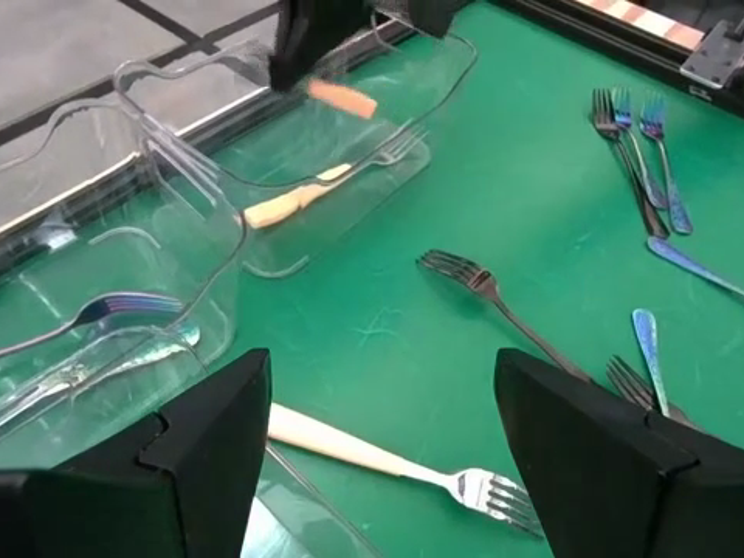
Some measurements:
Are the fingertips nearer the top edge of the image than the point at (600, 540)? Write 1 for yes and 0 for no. 1
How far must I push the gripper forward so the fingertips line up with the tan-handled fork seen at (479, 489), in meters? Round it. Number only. 0.13
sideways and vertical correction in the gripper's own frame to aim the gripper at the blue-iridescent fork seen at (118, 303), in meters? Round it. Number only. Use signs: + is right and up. -0.16, -0.07
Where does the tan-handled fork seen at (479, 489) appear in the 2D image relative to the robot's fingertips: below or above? below
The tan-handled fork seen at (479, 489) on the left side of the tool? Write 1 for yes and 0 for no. 0
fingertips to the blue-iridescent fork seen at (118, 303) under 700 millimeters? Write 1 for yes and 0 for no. 1
